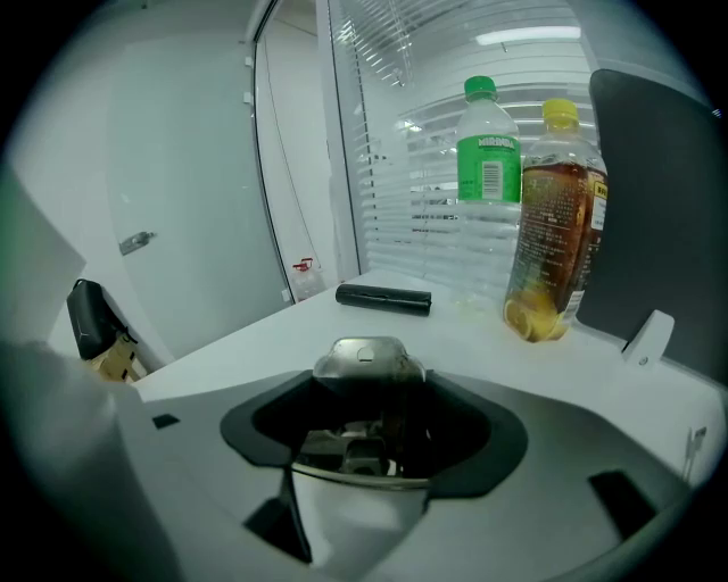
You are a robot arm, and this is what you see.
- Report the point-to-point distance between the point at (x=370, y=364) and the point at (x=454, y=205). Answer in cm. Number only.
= 23.5
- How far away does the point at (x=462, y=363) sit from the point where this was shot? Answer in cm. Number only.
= 12.0
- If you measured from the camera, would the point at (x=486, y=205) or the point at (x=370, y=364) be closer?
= point at (x=370, y=364)
